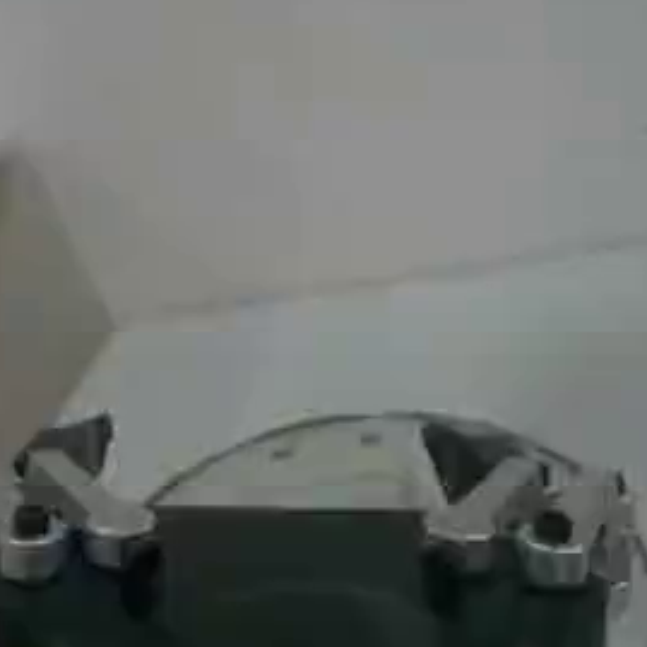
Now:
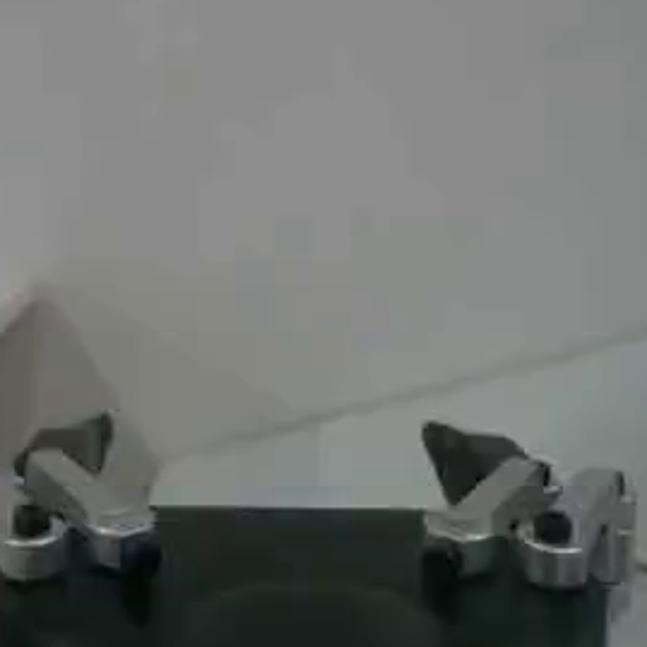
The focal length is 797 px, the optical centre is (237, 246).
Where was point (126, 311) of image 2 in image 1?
[94, 172]
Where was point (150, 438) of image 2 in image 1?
[107, 298]
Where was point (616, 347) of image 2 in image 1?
[562, 255]
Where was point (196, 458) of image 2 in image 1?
[149, 320]
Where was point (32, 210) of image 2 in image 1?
[9, 62]
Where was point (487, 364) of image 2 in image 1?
[436, 258]
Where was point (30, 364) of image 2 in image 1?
out of view
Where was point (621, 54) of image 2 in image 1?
out of view
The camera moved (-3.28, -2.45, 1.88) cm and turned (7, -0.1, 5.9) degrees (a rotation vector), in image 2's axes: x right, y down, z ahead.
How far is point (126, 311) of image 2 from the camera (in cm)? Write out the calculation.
Match in image 1: (94, 172)
Lens distortion: small
With the camera's turn undone = (94, 172) rotated by (-7, 0.1, -5.9) degrees = (94, 284)
Parallax in x = 94 - 126 = -32 px
Pixels from centre = 94 - 237 = -143 px
Depth = (focal length * move right - pixels from centre * move ahead) / parallax = (797 * (-3.28) - (-143) * 1.88) / (-32) = (-2614.16 - (-268.84)) / (-32) = -2345.32 / (-32) = 73.3 cm
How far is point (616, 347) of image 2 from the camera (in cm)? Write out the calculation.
Match in image 1: (562, 255)
Lens distortion: small
With the camera's turn undone = (562, 255) rotated by (-7, 0.1, -5.9) degrees = (570, 319)
Parallax in x = 570 - 616 = -46 px
Pixels from centre = 570 - 237 = 333 px
Depth = (focal length * move right - pixels from centre * move ahead) / parallax = (797 * (-3.28) - 333 * 1.88) / (-46) = (-2614.16 - 626.04) / (-46) = -3240.2 / (-46) = 70.4 cm
